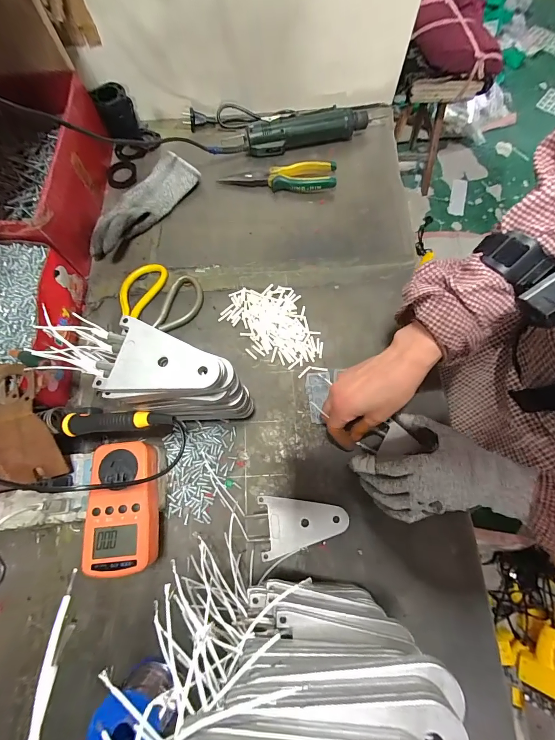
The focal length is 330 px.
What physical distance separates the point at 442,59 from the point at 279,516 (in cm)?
133.8

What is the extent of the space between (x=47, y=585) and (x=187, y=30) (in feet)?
2.530

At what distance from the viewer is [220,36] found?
495 mm

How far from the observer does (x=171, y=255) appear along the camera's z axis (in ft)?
1.714

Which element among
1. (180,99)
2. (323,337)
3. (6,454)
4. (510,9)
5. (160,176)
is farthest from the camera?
(510,9)

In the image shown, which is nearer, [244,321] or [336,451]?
[336,451]

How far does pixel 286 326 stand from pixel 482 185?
148.9cm

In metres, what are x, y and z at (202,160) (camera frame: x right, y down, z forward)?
(-0.128, -0.359, 0.566)

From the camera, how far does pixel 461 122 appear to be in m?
1.446

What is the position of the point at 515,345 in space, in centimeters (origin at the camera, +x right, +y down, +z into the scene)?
(34.8, -3.5, 48.2)

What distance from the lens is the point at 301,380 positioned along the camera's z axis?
17.65 inches

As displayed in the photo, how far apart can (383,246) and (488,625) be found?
49.7 cm

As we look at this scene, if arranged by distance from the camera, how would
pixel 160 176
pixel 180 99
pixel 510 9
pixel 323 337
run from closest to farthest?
pixel 323 337 < pixel 160 176 < pixel 180 99 < pixel 510 9

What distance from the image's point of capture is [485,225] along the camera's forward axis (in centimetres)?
130.1

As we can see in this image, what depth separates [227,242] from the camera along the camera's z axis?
0.530m

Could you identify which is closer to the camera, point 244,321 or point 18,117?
point 244,321

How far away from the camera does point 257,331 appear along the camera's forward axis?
1.538 feet

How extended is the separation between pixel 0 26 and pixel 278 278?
50.5cm

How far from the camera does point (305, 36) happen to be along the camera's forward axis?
20.24 inches

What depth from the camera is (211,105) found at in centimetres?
61.0

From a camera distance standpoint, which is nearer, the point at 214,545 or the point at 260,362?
the point at 214,545

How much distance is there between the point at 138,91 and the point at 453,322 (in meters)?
0.678

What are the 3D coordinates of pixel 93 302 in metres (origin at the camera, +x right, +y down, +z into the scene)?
(-0.272, -0.100, 0.488)
